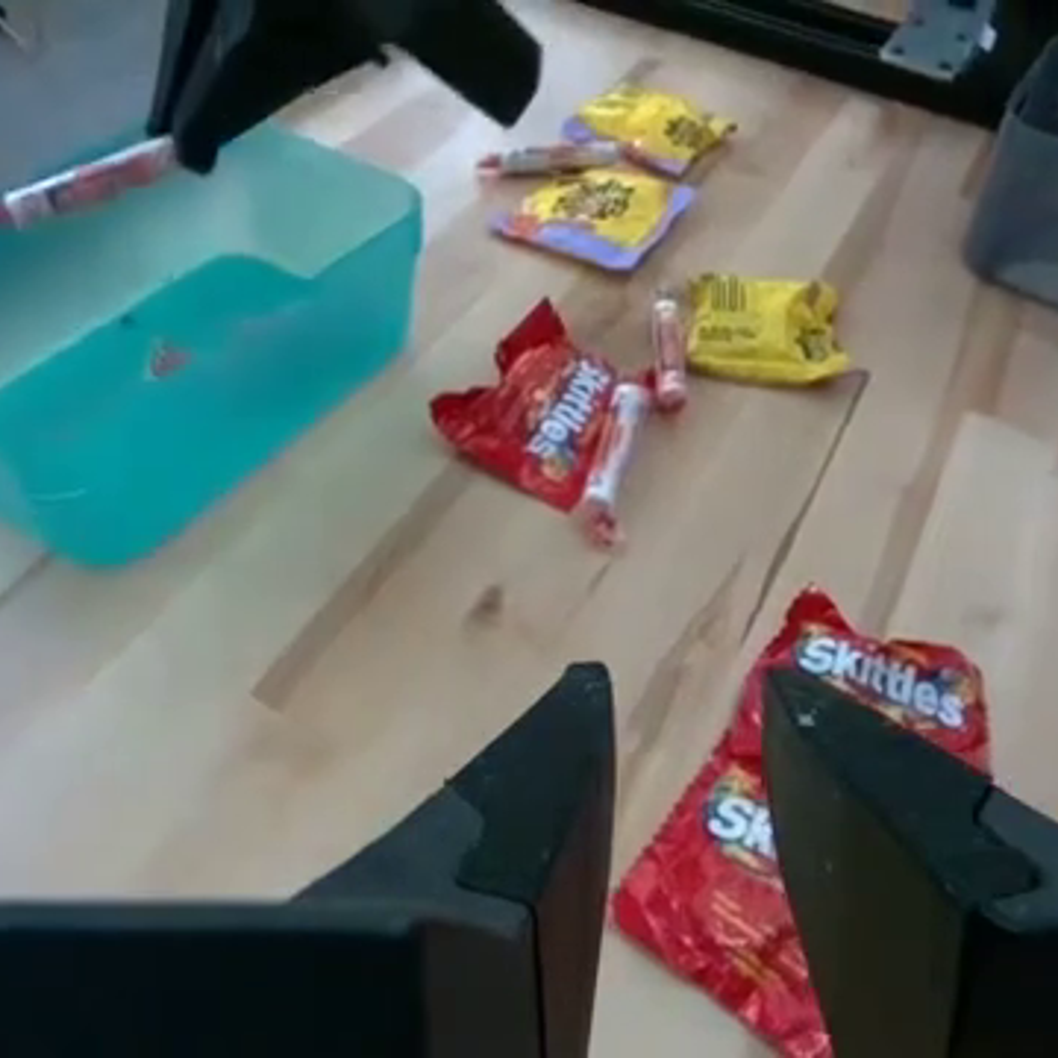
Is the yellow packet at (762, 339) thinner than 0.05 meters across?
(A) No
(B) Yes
A
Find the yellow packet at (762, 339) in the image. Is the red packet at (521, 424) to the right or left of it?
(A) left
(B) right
A
